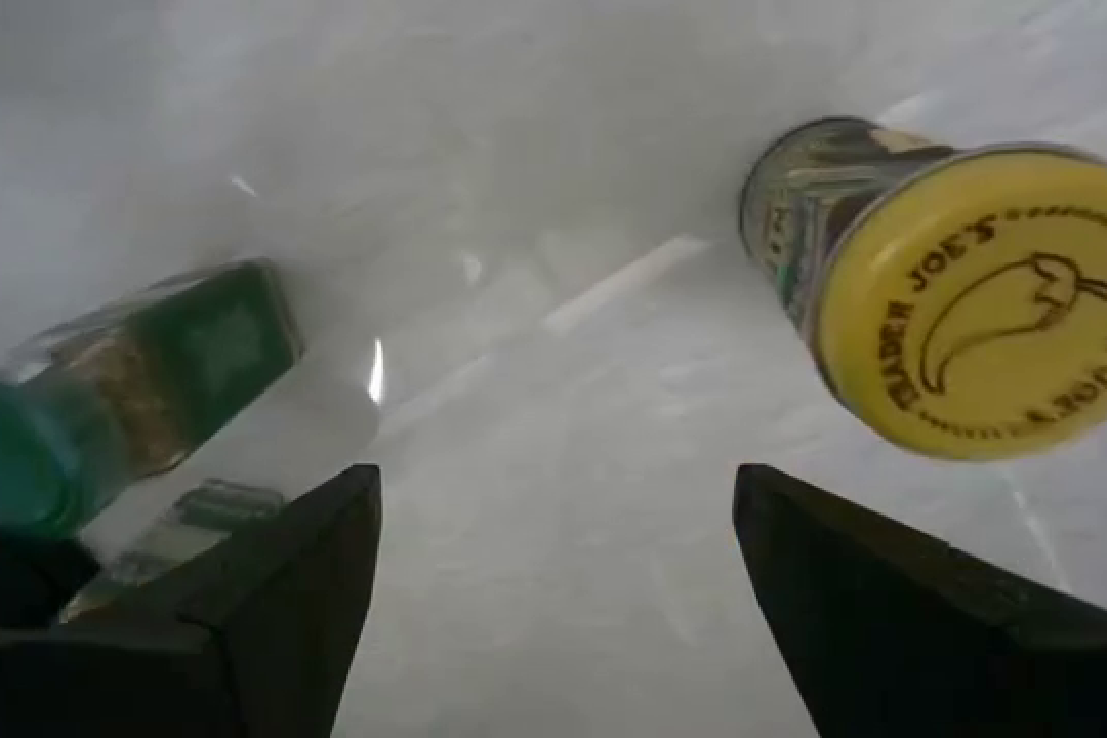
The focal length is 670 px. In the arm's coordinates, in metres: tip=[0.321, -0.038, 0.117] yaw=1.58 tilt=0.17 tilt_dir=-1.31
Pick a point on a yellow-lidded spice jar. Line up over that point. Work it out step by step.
Yellow-lidded spice jar: pixel (956, 288)
Where the gripper would land: (590, 294)
Offset right in the picture ≈ 0.058 m
Offset up in the picture ≈ 0.032 m
Picture right, in the arm's axes = (cos(yaw), sin(yaw)) = (cos(1.58), sin(1.58)) = (-0.009, 1.000)
Picture up, in the arm's axes = (-sin(yaw), cos(yaw)) = (-1.000, -0.009)
Move = offset right × picture right + offset up × picture up = 0.058 × (-0.009, 1.000) + 0.032 × (-1.000, -0.009) = (-0.033, 0.058) m
New position = tip + move = (0.321, -0.038) + (-0.033, 0.058) = (0.288, 0.020) m
Distance to move = √((-0.033)² + 0.058²) = 0.067 m
Lined up before moving (within 0.02 m)? 0.067 ≥ 0.02, so no
